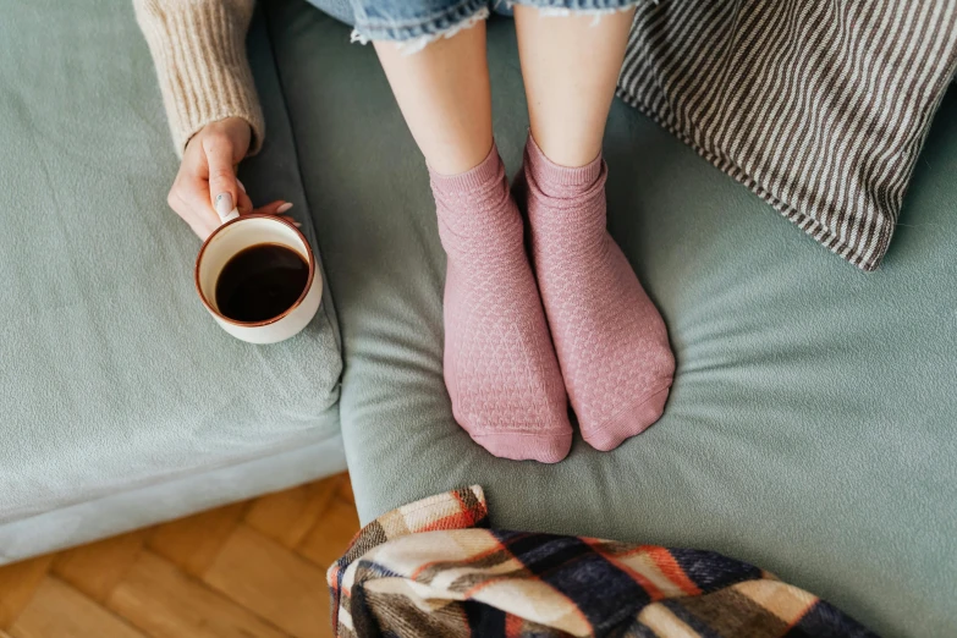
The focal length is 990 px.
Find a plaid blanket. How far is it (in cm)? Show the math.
Position in the image: (551, 582)
Endpoints: (331, 567), (870, 633)
Size in the image = sqrt((870 - 331)^2 + (633 - 567)^2) = 543 px
Actual size: about 38.2 cm
Depth = focal length * actual size / size in the image = 990 * 38.2 / 543 = 69.6 cm
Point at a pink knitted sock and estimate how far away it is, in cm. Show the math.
Position in the image: (498, 322)
Endpoints: (466, 172), (522, 458)
Size in the image = sqrt((522 - 466)^2 + (458 - 172)^2) = 291 px
Actual size: about 23.1 cm
Depth = focal length * actual size / size in the image = 990 * 23.1 / 291 = 78.6 cm
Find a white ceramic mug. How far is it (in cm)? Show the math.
Position in the image: (240, 242)
Endpoints: (224, 224), (295, 334)
Size in the image = sqrt((295 - 224)^2 + (334 - 224)^2) = 131 px
Actual size: about 10.1 cm
Depth = focal length * actual size / size in the image = 990 * 10.1 / 131 = 76.3 cm
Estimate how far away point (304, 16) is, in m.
0.970
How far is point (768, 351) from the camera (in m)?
0.785
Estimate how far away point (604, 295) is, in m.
0.788
